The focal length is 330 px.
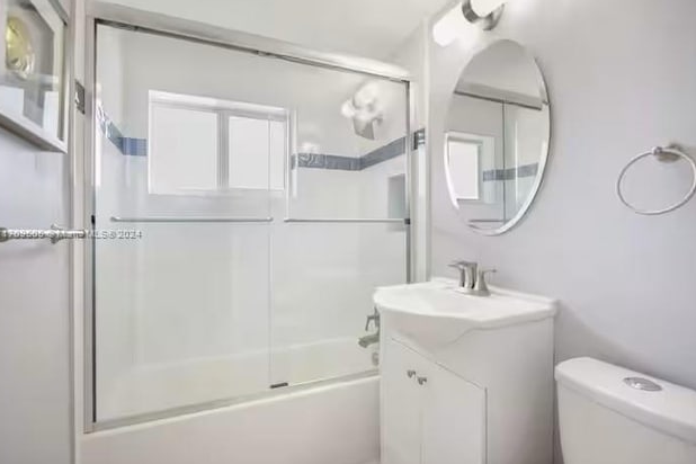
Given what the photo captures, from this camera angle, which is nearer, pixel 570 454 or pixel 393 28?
pixel 570 454

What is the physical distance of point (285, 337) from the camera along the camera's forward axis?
234 centimetres

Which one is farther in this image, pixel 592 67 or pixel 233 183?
pixel 233 183

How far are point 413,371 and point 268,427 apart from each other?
771 mm

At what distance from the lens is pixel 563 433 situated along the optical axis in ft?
2.93

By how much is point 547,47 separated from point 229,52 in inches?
59.8

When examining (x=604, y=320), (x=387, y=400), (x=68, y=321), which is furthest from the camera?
(x=387, y=400)

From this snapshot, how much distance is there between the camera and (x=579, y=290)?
105 centimetres

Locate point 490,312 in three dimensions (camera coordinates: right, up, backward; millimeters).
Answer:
(451, -255, -1050)

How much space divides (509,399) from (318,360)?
1342mm

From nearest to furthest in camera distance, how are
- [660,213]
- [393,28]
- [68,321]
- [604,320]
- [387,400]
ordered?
[660,213] < [604,320] < [68,321] < [387,400] < [393,28]

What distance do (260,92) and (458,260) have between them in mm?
1704

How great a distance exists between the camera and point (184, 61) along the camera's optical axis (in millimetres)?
2005

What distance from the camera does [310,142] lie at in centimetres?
237

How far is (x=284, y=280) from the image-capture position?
2.38m

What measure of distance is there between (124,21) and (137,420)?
1.69m

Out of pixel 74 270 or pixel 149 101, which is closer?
pixel 74 270

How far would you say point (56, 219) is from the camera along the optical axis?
1110mm

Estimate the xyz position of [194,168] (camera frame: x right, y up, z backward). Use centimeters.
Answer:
(-105, 43, -226)

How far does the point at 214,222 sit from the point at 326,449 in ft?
5.08

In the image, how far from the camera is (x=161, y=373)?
203 centimetres

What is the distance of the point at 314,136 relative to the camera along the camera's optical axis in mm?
2382

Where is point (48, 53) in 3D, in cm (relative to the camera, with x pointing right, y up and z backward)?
(-88, 52, -97)
